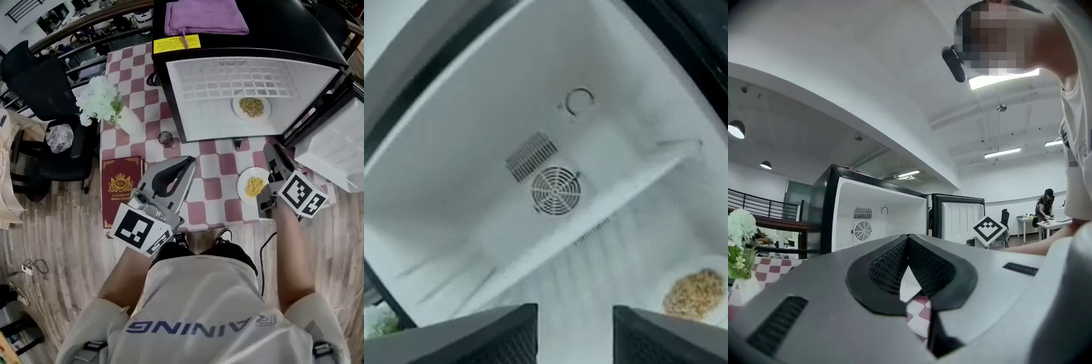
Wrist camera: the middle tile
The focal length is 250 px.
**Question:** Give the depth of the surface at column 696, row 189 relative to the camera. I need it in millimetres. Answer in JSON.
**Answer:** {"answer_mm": 303}

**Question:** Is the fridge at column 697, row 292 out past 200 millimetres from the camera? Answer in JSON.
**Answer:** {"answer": true}

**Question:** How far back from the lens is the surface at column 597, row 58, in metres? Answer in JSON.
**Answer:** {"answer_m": 0.30}

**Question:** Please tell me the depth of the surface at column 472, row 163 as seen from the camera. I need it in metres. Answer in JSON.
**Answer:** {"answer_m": 0.41}

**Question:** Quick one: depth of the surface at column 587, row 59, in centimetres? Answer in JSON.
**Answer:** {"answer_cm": 33}

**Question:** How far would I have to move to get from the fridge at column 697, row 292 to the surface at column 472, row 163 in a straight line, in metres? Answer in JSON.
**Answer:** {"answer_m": 0.40}

